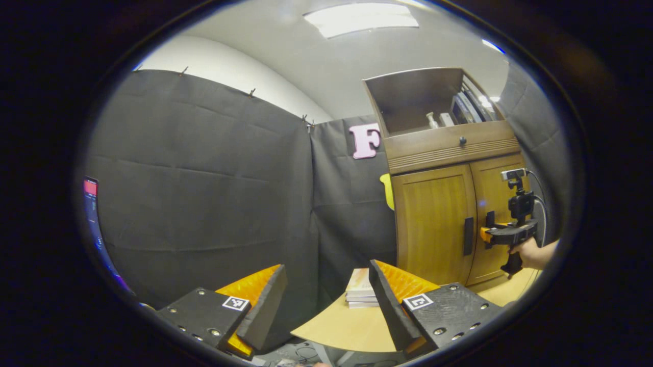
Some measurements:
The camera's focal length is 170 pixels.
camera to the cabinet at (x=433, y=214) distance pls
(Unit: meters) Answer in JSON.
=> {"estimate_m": 0.47}
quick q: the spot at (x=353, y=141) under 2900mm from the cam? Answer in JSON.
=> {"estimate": true}
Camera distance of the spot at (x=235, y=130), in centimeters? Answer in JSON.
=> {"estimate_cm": 83}
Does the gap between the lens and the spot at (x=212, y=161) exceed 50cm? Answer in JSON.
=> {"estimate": true}
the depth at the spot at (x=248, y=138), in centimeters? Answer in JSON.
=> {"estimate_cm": 90}
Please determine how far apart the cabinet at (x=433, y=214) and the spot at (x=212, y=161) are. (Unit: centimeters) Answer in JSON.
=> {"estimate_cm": 99}
